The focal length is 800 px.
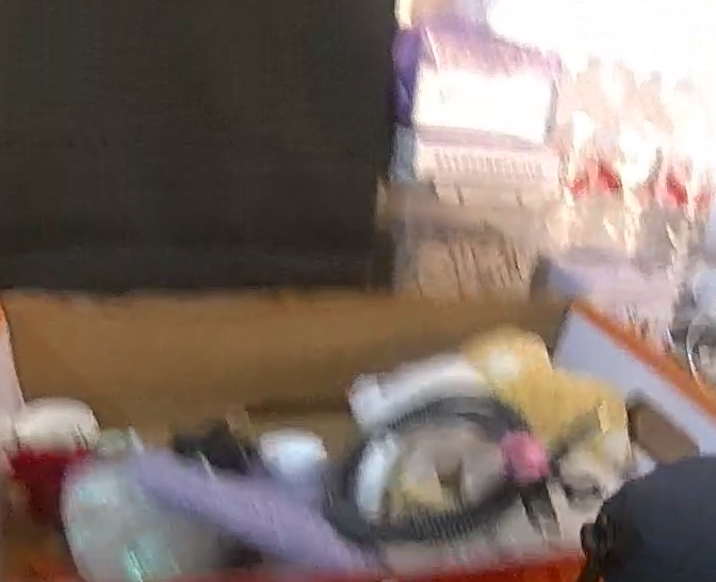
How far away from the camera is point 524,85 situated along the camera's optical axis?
1.664 feet

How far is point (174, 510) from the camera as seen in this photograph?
0.235m

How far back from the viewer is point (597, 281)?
565 mm

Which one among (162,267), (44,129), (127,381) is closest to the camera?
(127,381)

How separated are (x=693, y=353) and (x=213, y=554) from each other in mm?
471

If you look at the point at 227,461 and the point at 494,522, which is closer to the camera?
the point at 494,522

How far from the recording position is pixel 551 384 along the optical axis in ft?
1.264

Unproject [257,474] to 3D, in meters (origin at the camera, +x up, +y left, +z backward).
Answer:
(-0.081, 0.045, -0.344)

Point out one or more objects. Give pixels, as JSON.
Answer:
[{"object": "coiled cable", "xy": [436, 464]}]

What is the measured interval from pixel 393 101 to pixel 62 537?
333mm

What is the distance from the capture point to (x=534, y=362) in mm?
398

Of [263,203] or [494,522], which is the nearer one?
[494,522]

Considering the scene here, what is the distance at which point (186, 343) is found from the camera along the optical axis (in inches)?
16.17

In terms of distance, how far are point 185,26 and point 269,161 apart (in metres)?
0.103

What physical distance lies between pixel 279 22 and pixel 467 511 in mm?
332

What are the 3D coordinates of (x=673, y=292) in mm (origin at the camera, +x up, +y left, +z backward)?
(5, -246, -589)

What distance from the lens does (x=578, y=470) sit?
0.321m

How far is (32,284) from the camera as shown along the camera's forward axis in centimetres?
49.7
